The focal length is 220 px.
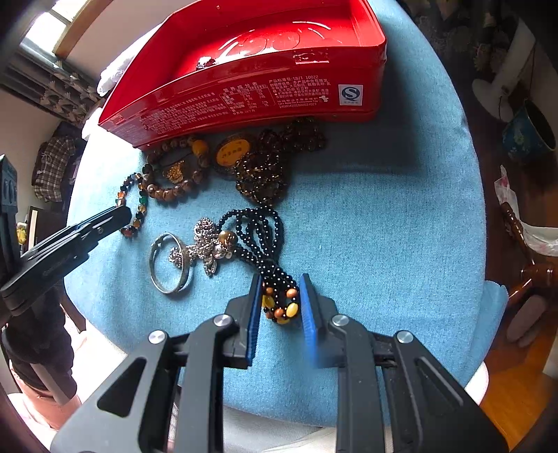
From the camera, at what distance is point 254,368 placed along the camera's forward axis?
12.6cm

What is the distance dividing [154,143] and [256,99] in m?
0.126

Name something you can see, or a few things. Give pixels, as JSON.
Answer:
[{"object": "black bead strand", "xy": [259, 237]}]

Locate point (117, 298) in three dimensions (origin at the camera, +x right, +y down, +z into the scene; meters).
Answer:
(-0.179, 0.077, 0.176)

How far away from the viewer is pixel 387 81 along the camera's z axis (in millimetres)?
129

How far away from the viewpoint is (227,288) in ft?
0.463

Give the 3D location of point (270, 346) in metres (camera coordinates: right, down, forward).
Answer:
(-0.007, 0.077, 0.126)

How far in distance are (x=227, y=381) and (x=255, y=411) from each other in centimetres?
3.3

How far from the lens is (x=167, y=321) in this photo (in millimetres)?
152

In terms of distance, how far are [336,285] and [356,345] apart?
6.1 centimetres

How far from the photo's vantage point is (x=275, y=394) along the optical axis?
11.8 cm

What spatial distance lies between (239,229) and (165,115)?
0.362 feet

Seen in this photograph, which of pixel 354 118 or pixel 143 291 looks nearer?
pixel 354 118

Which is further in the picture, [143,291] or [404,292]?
[143,291]

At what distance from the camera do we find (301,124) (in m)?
0.136

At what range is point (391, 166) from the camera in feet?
0.401

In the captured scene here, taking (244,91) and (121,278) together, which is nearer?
(244,91)

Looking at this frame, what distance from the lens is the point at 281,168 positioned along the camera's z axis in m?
0.140
